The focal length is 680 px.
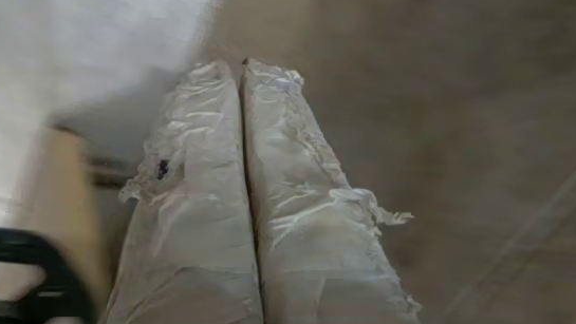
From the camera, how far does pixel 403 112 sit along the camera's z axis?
1.780 ft

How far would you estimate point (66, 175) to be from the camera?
873mm

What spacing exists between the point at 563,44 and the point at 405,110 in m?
0.134

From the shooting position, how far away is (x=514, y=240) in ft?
1.469

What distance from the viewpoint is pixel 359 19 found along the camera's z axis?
0.604 metres

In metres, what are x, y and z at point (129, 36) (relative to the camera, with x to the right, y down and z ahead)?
(-0.203, -0.161, 0.843)

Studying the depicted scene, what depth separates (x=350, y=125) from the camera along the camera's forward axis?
0.597 metres

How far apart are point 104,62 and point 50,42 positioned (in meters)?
0.077

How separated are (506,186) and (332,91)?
20.8cm

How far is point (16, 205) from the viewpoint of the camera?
95.9cm

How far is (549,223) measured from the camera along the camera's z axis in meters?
0.429

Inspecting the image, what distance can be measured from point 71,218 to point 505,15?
572 millimetres

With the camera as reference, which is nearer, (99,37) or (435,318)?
(435,318)

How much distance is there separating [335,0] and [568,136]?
278mm

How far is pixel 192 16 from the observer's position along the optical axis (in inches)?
33.53

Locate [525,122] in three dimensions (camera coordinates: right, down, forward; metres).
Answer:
(0.144, -0.025, 0.449)

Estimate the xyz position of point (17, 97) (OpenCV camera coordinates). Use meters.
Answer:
(-0.355, -0.084, 0.849)

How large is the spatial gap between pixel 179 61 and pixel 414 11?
0.426 metres

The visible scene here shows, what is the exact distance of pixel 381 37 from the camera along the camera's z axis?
57.6cm
